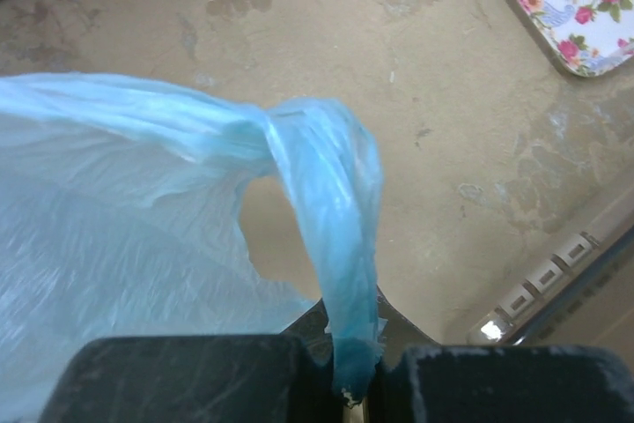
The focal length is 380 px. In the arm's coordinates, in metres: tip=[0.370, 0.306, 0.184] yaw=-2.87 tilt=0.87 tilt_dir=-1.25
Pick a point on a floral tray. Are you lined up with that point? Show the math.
Floral tray: pixel (596, 31)
Spot straight below the gripper: (370, 260)
Gap right in the picture ~ 0.181 m
Gap up in the picture ~ 0.183 m
Picture right, in the arm's axes = (cos(yaw), sin(yaw)) = (cos(-2.87), sin(-2.87)) = (-0.963, -0.268)
Picture up, in the arm's axes = (-sin(yaw), cos(yaw)) = (0.268, -0.963)
Move = gap right * picture right + gap up * picture up = 0.181 * (-0.963, -0.268) + 0.183 * (0.268, -0.963) = (-0.125, -0.225) m
Target = tip + move = (0.370, 0.306) + (-0.125, -0.225) = (0.245, 0.081) m
Length of the move = sqrt((-0.125)**2 + (-0.225)**2) = 0.257 m
Lined up (within 0.02 m)? 0.257 >= 0.02, so no
